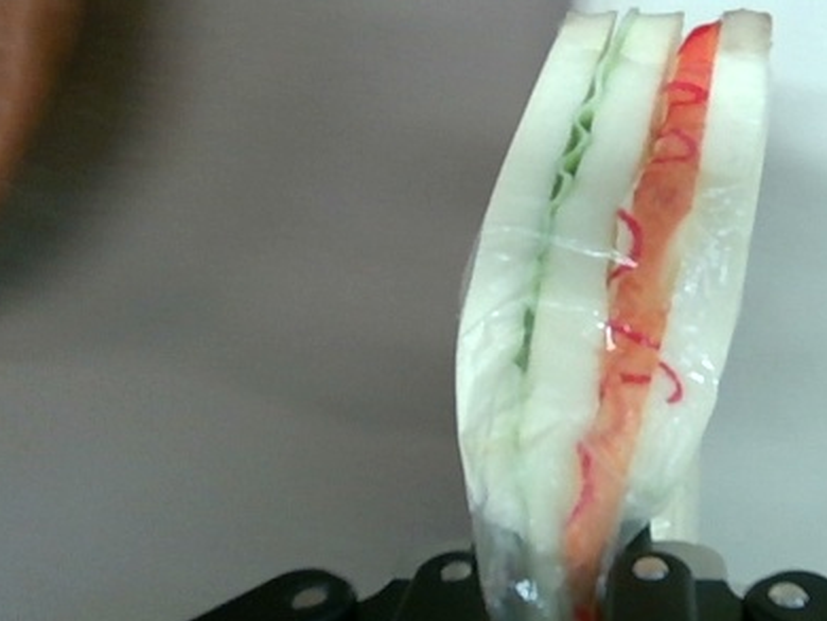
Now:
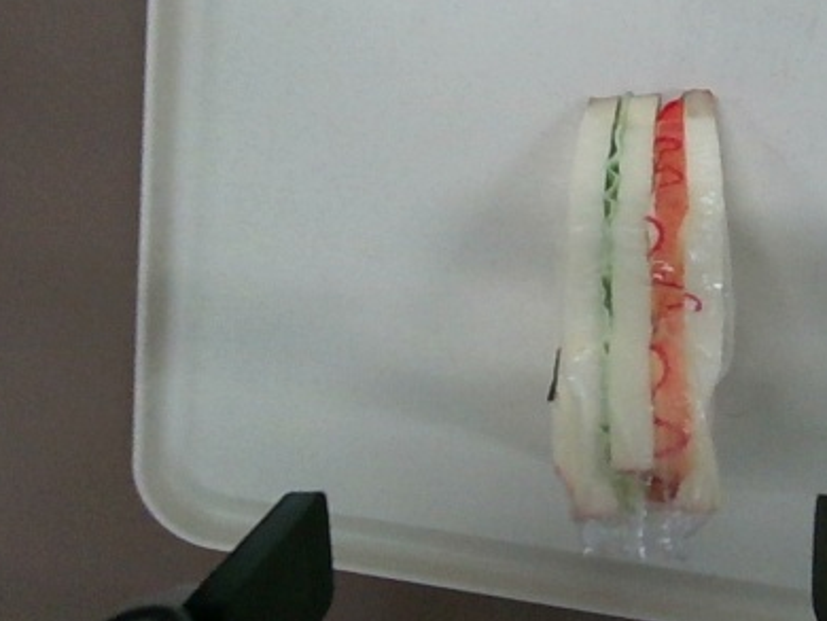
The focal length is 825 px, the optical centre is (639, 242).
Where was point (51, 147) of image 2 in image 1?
[431, 200]
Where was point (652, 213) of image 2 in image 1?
moved
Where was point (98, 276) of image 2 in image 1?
hidden
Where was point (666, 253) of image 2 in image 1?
moved
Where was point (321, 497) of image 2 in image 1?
on the gripper
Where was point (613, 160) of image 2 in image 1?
moved
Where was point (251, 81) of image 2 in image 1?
hidden
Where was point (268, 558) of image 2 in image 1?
on the gripper
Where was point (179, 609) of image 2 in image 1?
on the gripper
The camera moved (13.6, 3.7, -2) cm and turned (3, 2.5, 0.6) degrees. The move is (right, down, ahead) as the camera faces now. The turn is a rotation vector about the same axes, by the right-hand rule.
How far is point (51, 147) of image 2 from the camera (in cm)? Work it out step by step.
Match in image 1: (431, 200)
Lens distortion: small
With the camera's turn undone = (431, 200) rotated by (-3, -2.5, -0.6) degrees = (392, 245)
Shift in x = 392 − 51 = 341 px
Pixels from centre = 392 − 639 = -247 px
Depth = (focal length × move right − pixels from centre × move ahead) / shift = (825 × 13.6 − (-247) × (-2)) / 341 = (11220 − 494) / 341 = 10726 / 341 = 31.5 cm
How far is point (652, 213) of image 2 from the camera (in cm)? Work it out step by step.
Match in image 1: it moved, so can't triangulate
Depth by eye ≈ 25.2 cm
